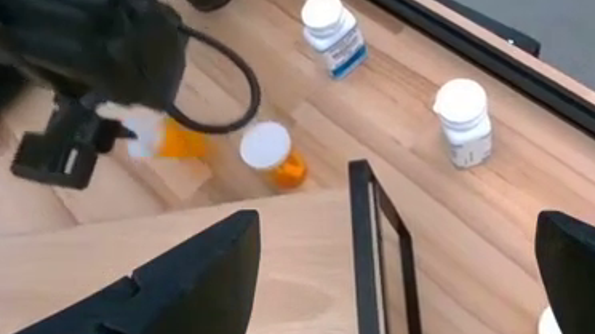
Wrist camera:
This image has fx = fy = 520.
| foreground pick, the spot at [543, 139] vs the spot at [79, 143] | The spot at [79, 143]. |
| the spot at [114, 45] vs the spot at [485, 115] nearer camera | The spot at [114, 45]. |
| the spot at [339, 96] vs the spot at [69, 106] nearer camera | The spot at [69, 106]. |
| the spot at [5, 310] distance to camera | 384 millimeters. |
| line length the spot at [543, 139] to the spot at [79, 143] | 380 millimeters. |
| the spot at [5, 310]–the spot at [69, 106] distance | 148 millimeters. |
